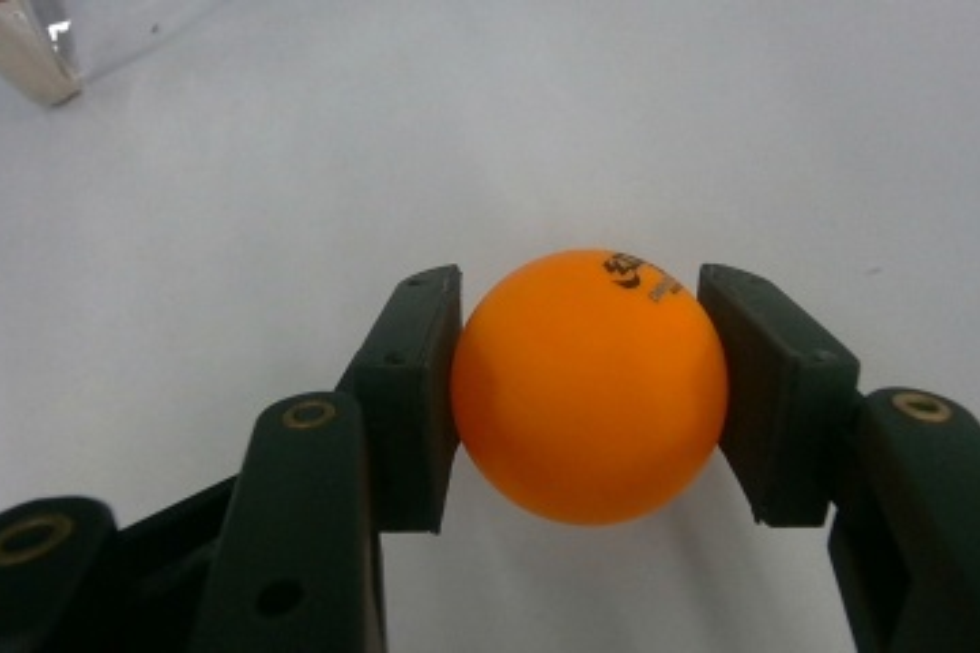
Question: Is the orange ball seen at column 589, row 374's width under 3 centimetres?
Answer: no

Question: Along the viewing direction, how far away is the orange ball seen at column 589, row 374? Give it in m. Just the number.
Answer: 0.081

